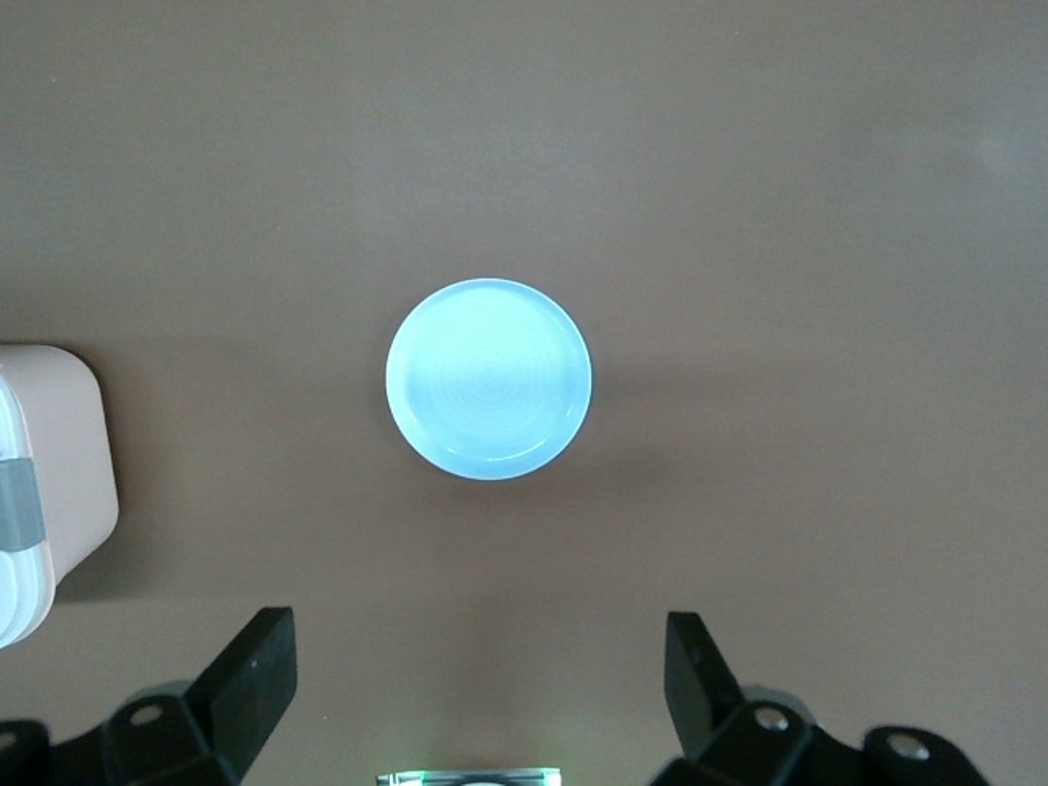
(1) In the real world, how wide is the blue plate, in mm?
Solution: 185 millimetres.
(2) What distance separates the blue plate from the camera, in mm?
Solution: 585 millimetres.
